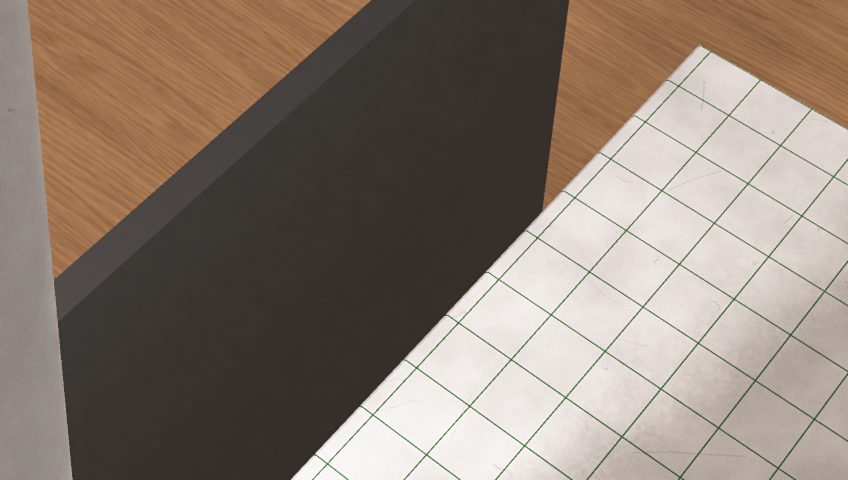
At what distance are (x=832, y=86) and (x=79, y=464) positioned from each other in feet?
5.255

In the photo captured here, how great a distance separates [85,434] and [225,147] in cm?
18.2

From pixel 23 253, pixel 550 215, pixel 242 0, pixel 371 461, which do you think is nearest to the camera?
pixel 23 253

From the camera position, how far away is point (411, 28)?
86.1 cm

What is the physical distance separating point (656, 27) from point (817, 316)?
1433 millimetres

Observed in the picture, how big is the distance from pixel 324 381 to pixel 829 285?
0.384 meters

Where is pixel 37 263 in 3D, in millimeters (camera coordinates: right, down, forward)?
(-66, 4, 246)

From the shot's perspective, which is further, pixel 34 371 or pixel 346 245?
pixel 346 245

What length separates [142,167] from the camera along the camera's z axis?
2.068 m

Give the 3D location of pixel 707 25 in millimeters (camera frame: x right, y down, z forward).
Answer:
(438, -332, 2225)

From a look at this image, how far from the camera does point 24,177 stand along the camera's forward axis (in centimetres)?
22.5

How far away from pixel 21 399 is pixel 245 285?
0.609 metres

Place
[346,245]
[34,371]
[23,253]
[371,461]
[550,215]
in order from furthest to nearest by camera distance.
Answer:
[346,245]
[550,215]
[371,461]
[34,371]
[23,253]

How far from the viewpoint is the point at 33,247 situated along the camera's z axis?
240 millimetres

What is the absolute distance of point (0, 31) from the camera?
0.654 ft

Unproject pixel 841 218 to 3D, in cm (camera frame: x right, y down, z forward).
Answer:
(25.6, -1.3, 88.4)

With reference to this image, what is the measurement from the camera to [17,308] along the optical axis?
24.3 centimetres

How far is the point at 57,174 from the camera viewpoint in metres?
2.060

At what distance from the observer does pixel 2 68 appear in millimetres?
204

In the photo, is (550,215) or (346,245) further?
(346,245)

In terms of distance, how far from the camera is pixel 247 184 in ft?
2.634

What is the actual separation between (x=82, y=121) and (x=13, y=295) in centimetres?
193.3
